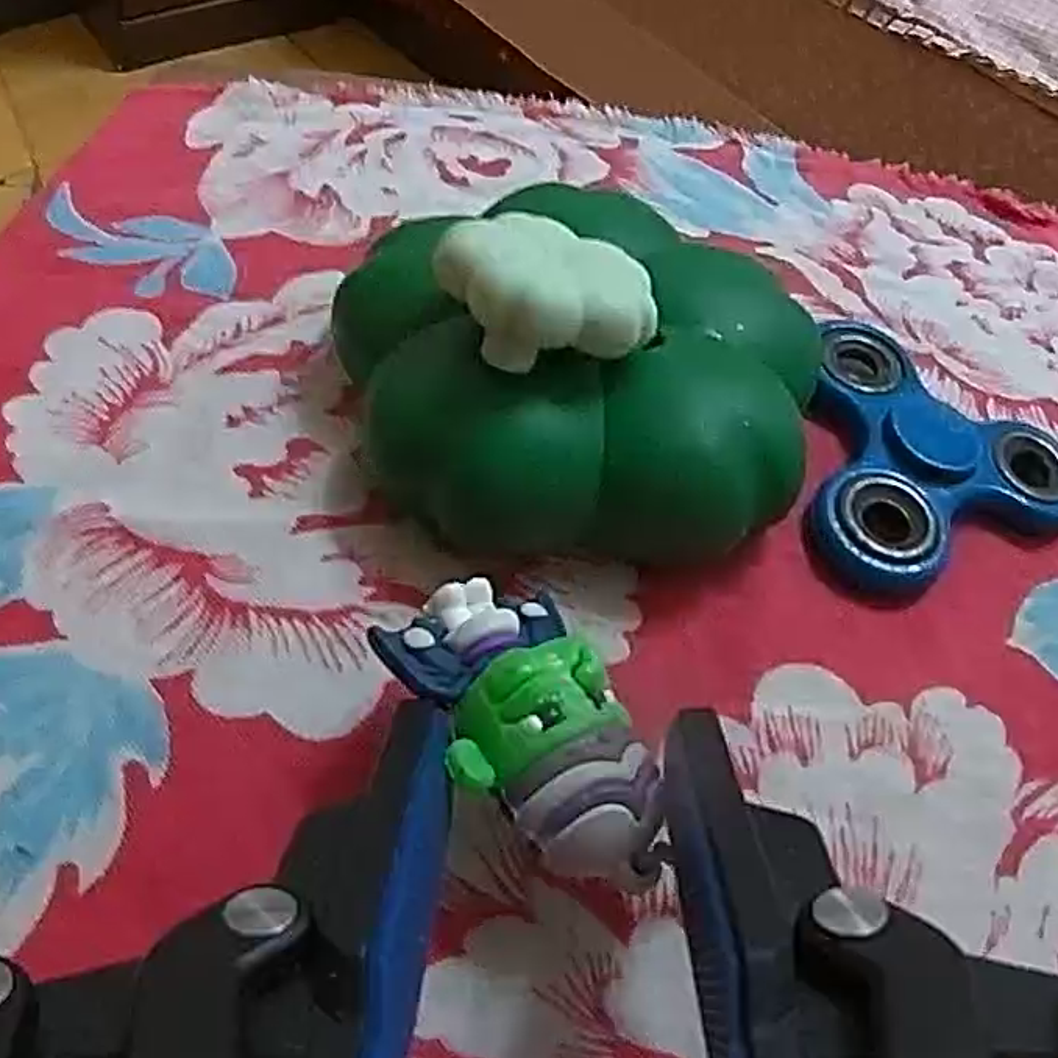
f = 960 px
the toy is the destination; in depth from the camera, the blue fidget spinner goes closer
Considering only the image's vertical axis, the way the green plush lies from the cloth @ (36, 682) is up.
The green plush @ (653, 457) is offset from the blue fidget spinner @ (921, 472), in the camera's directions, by 2.3 inches left, 0.1 inches up and 1.2 inches back.
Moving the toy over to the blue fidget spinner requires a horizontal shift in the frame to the right.
